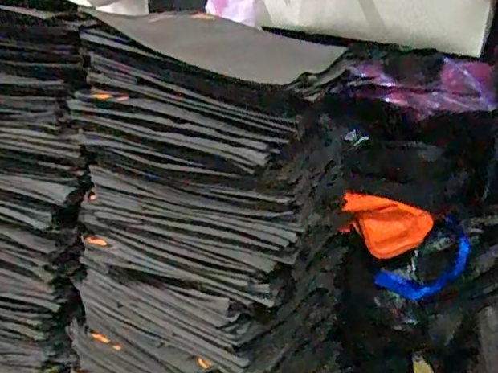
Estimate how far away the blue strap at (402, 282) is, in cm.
88.3
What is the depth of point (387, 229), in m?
0.82
